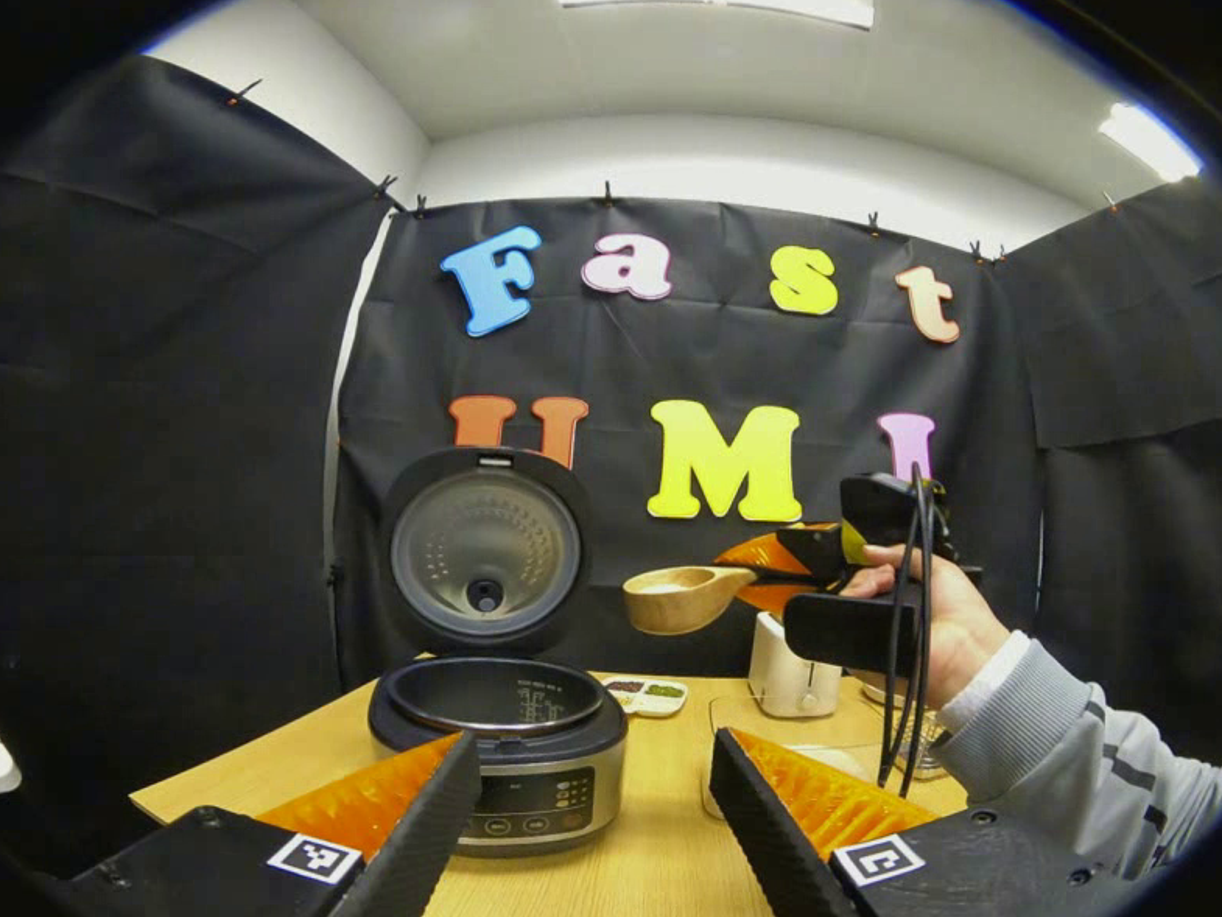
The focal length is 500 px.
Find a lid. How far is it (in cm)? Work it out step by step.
Location: (483, 505)
Endpoints: (388, 550), (587, 550)
Size in the image = 587 - 388 = 199 px
True size ≈ 20.8 cm
Distance from the camera = focal length × true size / size in the image = 500 × 20.8 / 199 = 52.3 cm
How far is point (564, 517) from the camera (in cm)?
50.4
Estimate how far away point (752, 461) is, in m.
1.054
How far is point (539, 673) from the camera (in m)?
0.499
